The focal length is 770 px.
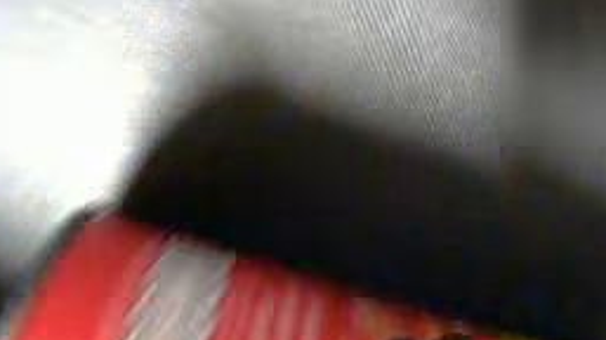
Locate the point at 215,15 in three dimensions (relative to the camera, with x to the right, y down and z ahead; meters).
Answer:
(-0.014, -0.025, 0.128)

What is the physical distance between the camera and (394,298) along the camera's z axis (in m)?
0.151

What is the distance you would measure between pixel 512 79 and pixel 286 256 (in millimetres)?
54

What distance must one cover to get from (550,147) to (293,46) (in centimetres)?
4.9

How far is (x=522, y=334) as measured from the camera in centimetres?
15.3

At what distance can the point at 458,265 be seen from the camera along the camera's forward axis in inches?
5.77

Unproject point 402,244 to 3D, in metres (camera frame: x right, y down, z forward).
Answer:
(0.019, 0.014, 0.145)

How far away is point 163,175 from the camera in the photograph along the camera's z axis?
14.2 centimetres

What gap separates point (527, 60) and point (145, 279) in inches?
2.76

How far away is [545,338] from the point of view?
15.3 cm

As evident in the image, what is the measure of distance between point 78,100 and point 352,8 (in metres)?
0.050

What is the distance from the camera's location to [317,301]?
12.2cm

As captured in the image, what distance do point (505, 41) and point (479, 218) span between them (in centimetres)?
3.5

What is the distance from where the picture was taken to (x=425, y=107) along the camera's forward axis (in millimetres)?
132

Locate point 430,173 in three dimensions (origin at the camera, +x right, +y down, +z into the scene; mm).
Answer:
(23, 1, 138)

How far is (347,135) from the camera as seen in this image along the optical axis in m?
0.136

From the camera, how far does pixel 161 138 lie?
0.139 metres
